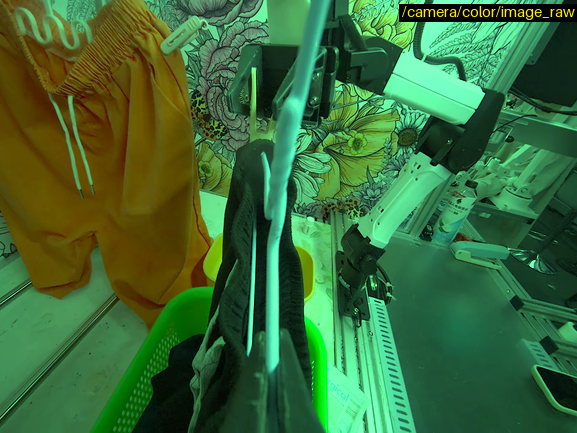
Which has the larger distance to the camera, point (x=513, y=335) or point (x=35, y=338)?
point (x=513, y=335)
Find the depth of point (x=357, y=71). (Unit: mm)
314
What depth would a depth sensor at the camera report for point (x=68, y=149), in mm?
385
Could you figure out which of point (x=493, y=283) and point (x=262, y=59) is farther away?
point (x=493, y=283)
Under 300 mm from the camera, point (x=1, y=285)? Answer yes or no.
no
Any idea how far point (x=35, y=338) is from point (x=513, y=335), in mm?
1001
